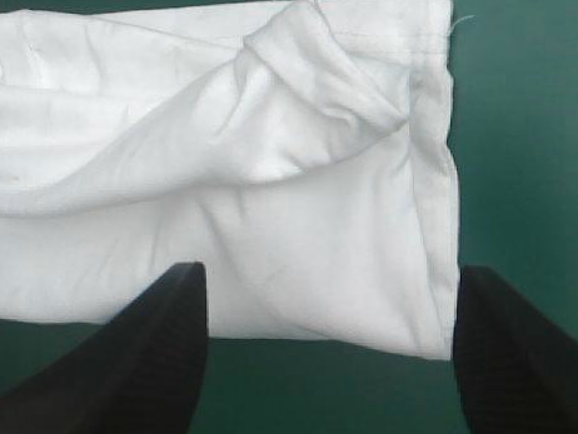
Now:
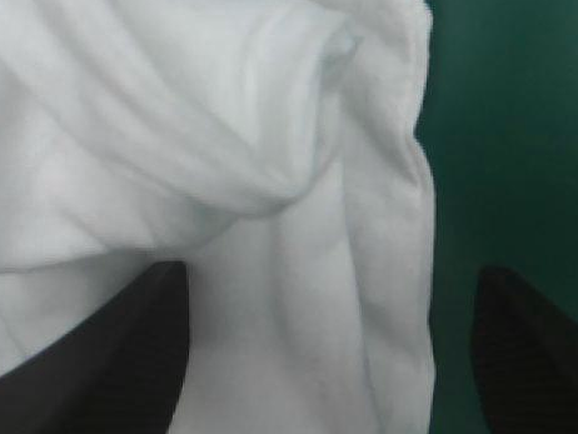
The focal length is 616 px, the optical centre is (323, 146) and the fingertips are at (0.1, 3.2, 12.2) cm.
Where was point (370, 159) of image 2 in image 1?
[419, 164]
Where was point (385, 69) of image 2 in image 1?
[429, 108]
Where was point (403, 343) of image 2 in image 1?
[442, 276]
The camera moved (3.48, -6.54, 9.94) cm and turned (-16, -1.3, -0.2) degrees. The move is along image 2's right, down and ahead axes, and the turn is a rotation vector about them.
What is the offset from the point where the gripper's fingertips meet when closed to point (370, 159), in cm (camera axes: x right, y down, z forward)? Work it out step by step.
Same point in image 1: (419, 164)
Lens distortion: small
With the camera's turn undone = (419, 164) rotated by (16, 1.3, 0.2) degrees = (437, -11)
Disparity in y = -11 - 159 = -170 px
Pixels from centre = -11 - 146 = -157 px
Depth = (focal length · move down - pixels from centre · move ahead) / disparity = (616 · (-6.54) - (-157) · 9.94) / (-170) = (-4028.64 - (-1560.58)) / (-170) = -2468.06 / (-170) = 14.5 cm
Right of the camera = (x - centre x) · depth / focal length = (370 - 323) · 14.5 / 616 = 1.1 cm
Down from the camera = (y - centre y) · depth / focal length = (159 - 146) · 14.5 / 616 = 0.3 cm
From the fingertips = (right, down, depth) - fingertips = (1.1, 0.3, 14.5) - (0.1, 3.2, 12.2) = (1.0, -2.9, 2.3) cm
Between the fingers? no
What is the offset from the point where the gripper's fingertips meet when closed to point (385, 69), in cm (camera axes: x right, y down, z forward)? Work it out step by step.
Same point in image 1: (429, 108)
Lens distortion: small
With the camera's turn undone = (429, 108) rotated by (16, 1.3, 0.2) degrees = (451, -73)
Disparity in y = -73 - 69 = -142 px
Pixels from centre = -73 - 146 = -219 px
Depth = (focal length · move down - pixels from centre · move ahead) / disparity = (616 · (-6.54) - (-219) · 9.94) / (-142) = (-4028.64 - (-2176.86)) / (-142) = -1851.78 / (-142) = 13.0 cm
Right of the camera = (x - centre x) · depth / focal length = (385 - 323) · 13.0 / 616 = 1.3 cm
Down from the camera = (y - centre y) · depth / focal length = (69 - 146) · 13.0 / 616 = -1.6 cm
From the fingertips = (right, down, depth) - fingertips = (1.3, -1.6, 13.0) - (0.1, 3.2, 12.2) = (1.2, -4.8, 0.8) cm
Between the fingers? no
